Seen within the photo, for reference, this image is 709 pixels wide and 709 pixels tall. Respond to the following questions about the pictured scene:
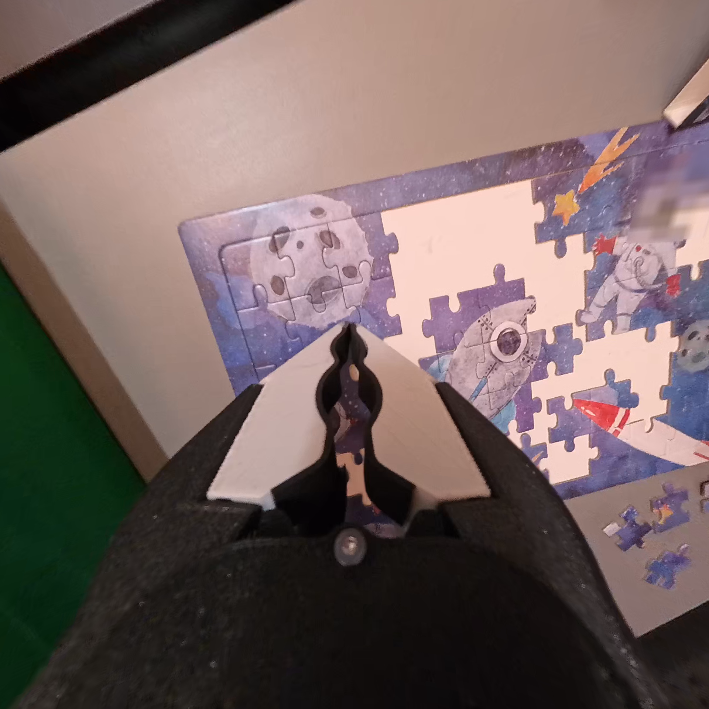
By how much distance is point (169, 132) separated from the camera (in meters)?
0.13

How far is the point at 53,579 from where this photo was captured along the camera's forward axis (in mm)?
102

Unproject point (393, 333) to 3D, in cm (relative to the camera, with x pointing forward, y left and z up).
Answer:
(16.3, -2.1, 1.1)

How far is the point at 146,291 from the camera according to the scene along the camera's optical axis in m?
0.14

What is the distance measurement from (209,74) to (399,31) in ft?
0.28

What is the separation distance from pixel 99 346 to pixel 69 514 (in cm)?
7.6

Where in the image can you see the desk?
(307, 134)

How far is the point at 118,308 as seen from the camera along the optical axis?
146mm

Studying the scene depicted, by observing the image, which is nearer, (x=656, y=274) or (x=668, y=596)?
(x=656, y=274)

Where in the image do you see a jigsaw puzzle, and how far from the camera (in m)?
(479, 318), 0.167 m

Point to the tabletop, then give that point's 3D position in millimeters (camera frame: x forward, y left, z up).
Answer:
(192, 153), at (134, 73, 90)

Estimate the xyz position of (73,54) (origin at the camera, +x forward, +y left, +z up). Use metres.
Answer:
(0.124, 0.117, 0.125)

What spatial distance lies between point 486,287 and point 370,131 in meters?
0.10

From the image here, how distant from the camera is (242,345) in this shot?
6.15 inches

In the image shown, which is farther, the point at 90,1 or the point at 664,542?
the point at 664,542

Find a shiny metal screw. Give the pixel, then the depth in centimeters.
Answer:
[347, 547], 5.2 centimeters

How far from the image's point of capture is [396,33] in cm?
13.2

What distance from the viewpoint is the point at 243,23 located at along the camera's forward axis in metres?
0.13

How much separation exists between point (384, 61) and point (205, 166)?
0.09 meters

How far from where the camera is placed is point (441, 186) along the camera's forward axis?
0.15 m

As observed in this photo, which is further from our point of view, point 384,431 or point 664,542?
point 664,542
